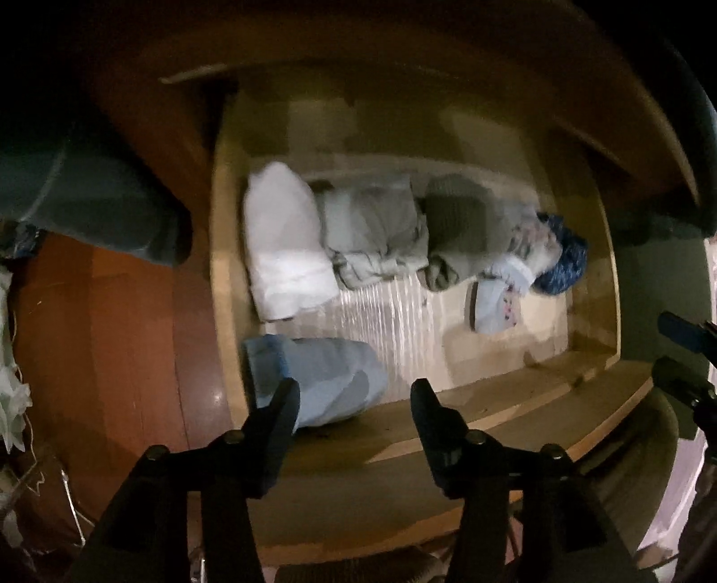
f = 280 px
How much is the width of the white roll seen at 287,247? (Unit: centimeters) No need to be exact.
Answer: around 5cm
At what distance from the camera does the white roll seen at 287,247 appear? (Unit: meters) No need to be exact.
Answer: around 0.15m
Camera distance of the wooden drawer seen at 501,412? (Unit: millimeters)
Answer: around 160mm
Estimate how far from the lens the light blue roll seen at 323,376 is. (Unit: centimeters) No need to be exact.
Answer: around 16cm
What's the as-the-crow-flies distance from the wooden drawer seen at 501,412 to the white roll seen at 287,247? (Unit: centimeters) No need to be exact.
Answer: around 18cm
